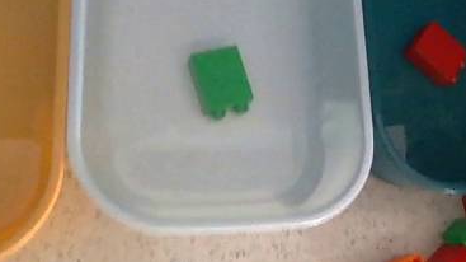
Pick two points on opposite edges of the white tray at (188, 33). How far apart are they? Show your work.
Real size ≈ 16.1 cm
Edge pixels: (73, 33), (362, 33)
Apparent size = 362 − 73 = 289 px
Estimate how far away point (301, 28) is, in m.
0.35
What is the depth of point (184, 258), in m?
0.30
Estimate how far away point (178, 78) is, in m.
0.32
